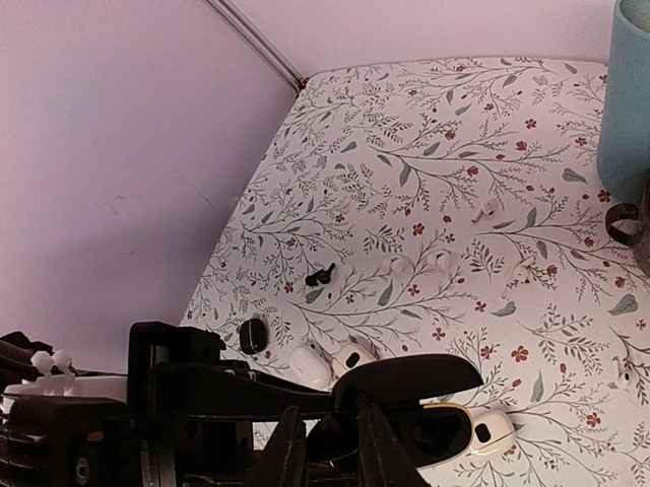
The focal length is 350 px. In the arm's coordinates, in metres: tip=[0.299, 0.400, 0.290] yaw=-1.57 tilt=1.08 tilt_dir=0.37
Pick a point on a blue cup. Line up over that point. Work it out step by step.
Blue cup: pixel (620, 180)
Where the gripper would land: (486, 408)
Error right in the picture ≈ 0.196 m
Error up in the picture ≈ 0.177 m
Picture right, in the arm's axes = (cos(yaw), sin(yaw)) = (cos(-1.57), sin(-1.57)) = (0.001, -1.000)
Picture up, in the arm's axes = (-sin(yaw), cos(yaw)) = (1.000, 0.001)
Move = error right * picture right + error up * picture up = 0.196 * (0.001, -1.000) + 0.177 * (1.000, 0.001) = (0.177, -0.196) m
Goal = tip + move = (0.299, 0.400) + (0.177, -0.196) = (0.476, 0.204) m
Length of the move = sqrt(0.177^2 + (-0.196)^2) = 0.264 m
Lined up already (within 0.02 m)? 0.264 >= 0.02, so no
